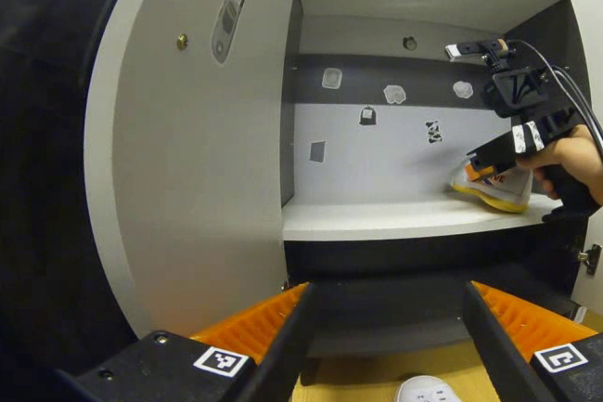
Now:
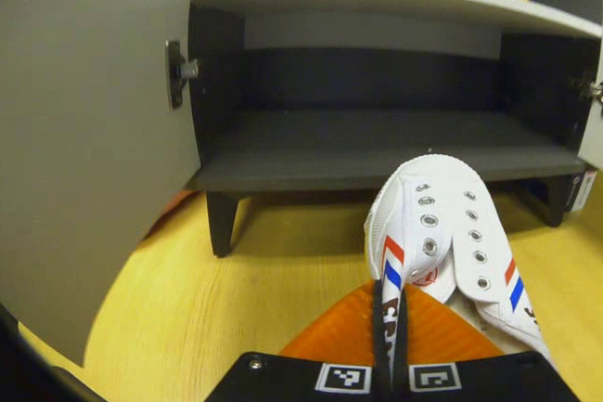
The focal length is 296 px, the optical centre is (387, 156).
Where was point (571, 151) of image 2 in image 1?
[565, 296]
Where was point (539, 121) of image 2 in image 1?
[542, 271]
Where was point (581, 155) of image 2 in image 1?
[572, 298]
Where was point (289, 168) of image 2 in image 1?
[366, 350]
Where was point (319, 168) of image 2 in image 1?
[387, 349]
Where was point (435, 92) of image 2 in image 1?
[456, 255]
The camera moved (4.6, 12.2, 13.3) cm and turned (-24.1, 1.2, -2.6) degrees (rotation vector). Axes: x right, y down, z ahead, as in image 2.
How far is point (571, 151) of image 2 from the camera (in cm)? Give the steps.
Same point in image 1: (565, 296)
Lens distortion: too large to triangulate
Estimated depth ≈ 35.6 cm
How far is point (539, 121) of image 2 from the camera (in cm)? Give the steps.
Same point in image 1: (542, 271)
Lens distortion: too large to triangulate
Estimated depth ≈ 43.6 cm
